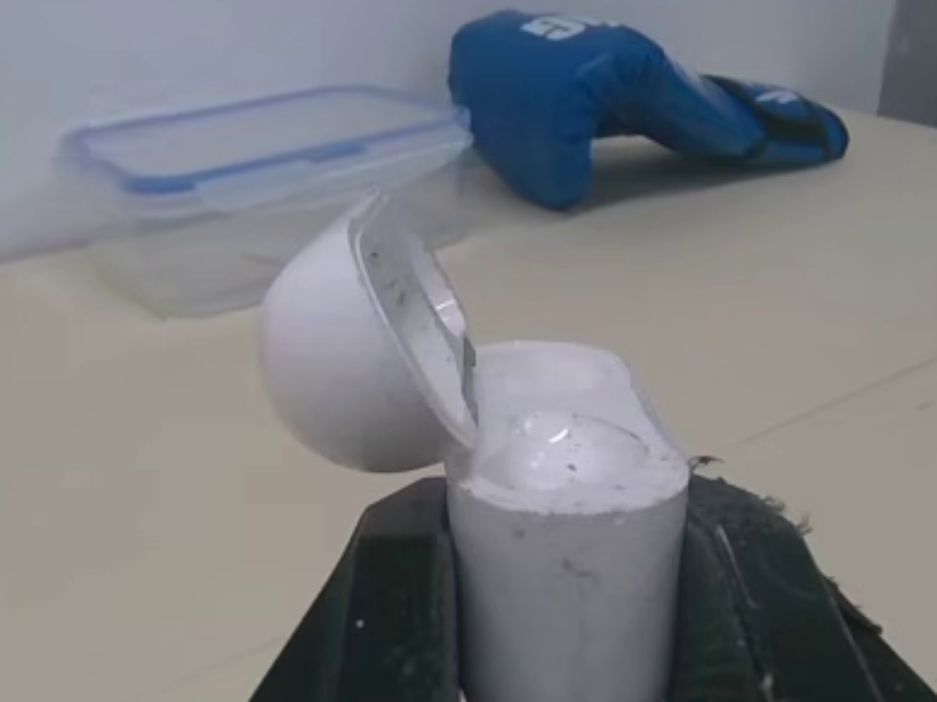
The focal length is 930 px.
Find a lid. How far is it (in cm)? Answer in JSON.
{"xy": [365, 348], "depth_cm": 7.6}
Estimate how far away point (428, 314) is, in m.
0.086
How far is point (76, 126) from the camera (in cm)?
57.3
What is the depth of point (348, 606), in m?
0.069
